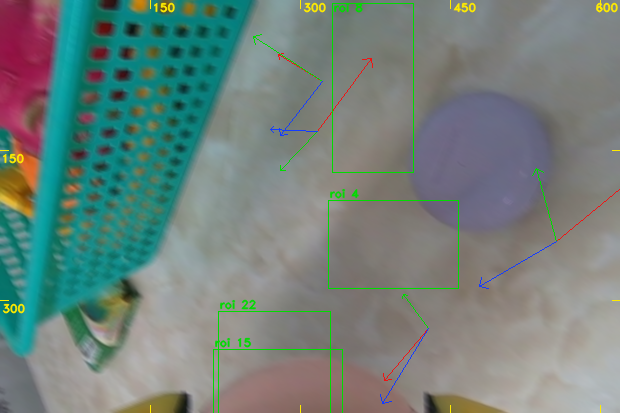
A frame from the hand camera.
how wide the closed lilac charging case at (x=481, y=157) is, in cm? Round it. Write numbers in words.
five centimetres

